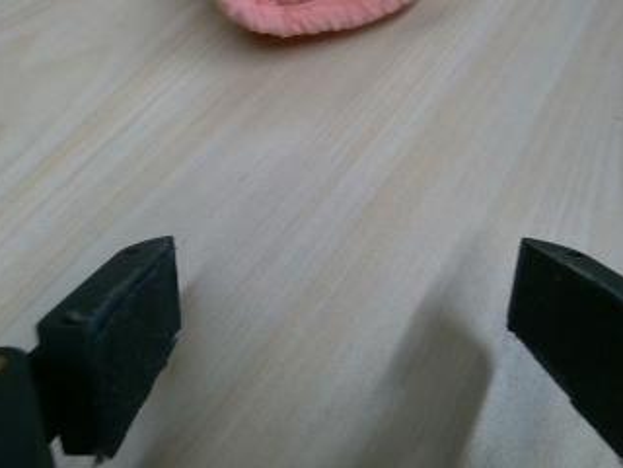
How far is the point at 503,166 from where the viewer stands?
0.135m

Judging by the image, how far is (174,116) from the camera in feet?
0.424

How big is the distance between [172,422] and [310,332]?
0.124ft

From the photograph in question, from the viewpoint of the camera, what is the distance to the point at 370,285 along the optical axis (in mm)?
113

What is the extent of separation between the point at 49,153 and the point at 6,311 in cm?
4.6

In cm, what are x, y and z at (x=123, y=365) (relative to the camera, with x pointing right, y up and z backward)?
(-3.0, -2.1, -6.7)

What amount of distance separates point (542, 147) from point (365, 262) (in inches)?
2.98

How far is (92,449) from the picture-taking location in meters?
0.063

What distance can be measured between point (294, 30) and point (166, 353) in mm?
103

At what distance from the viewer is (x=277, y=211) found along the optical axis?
0.392 feet

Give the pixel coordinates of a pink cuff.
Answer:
[314, 12]

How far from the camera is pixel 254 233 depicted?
116 mm

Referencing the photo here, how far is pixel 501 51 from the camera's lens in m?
0.158

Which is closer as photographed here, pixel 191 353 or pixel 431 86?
pixel 191 353

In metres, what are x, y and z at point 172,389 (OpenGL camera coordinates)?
(-0.032, -0.036, -0.098)

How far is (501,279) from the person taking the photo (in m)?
0.118

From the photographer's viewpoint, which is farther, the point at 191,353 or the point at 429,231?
the point at 429,231
